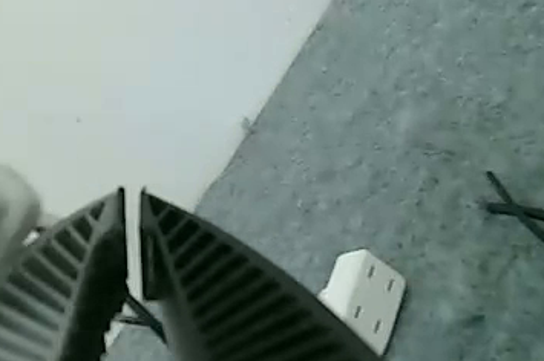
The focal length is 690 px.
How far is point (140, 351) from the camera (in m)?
0.49
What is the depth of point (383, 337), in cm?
31.6
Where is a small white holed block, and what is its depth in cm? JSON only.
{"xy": [365, 291], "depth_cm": 32.2}
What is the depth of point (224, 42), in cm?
63.5
